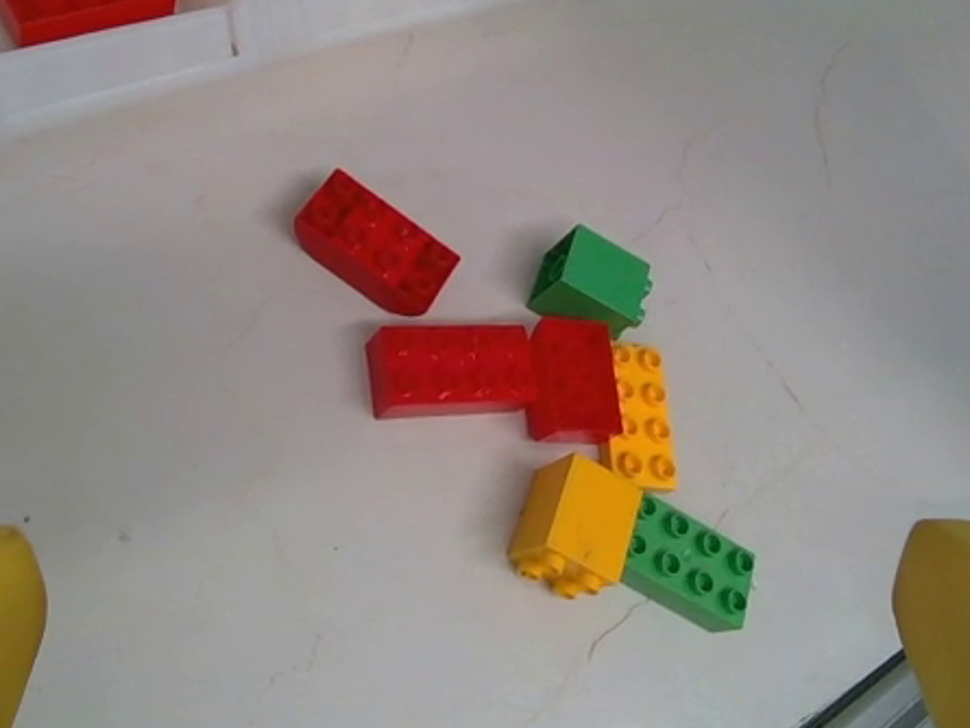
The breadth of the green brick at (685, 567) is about three centimetres.
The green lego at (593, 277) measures five centimetres across.
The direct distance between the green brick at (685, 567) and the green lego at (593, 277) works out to twelve centimetres.
